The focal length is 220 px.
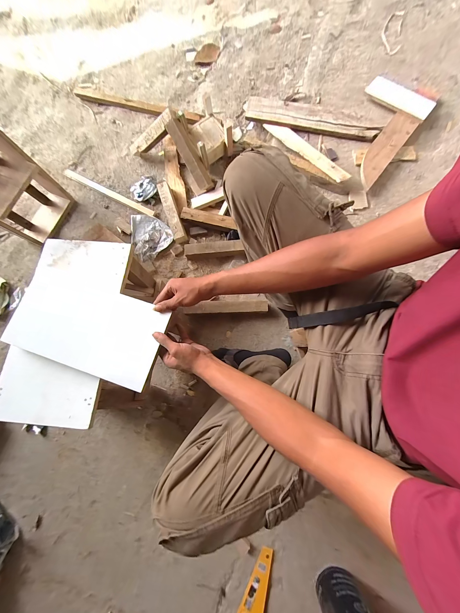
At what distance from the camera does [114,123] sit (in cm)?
95.0

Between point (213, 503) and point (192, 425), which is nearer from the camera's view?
point (213, 503)

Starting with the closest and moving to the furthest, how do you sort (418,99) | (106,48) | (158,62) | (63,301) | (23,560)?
(63,301) → (23,560) → (418,99) → (158,62) → (106,48)

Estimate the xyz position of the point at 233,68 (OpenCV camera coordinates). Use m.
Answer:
(0.017, -1.078, 0.978)

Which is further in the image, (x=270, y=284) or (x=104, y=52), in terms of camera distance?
(x=104, y=52)

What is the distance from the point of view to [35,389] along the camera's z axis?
46.7 centimetres

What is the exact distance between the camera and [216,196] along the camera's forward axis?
0.81m

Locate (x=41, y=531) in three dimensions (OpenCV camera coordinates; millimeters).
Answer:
(-549, 655, 628)

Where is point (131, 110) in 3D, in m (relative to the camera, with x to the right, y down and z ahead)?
(-0.432, -0.855, 0.944)

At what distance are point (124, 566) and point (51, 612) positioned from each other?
24.2cm

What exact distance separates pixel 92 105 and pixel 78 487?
1.49 m

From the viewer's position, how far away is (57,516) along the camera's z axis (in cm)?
63.5

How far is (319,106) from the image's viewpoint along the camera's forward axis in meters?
0.90

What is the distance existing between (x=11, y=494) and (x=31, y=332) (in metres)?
0.58

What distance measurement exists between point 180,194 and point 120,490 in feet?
3.39

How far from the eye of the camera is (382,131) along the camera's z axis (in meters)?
0.87

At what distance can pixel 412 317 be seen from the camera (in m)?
0.28

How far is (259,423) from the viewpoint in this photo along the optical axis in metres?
0.34

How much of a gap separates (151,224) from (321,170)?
674 mm

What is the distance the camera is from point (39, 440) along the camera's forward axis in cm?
67.4

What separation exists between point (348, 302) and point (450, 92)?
127.8 centimetres

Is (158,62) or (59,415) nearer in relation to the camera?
(59,415)

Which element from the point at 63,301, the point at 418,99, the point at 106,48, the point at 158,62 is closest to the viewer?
the point at 63,301
